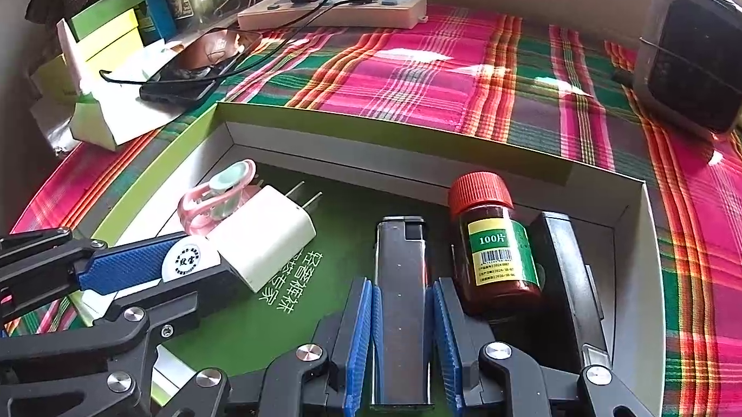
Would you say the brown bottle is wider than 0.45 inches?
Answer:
yes
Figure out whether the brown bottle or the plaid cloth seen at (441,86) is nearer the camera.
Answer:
brown bottle
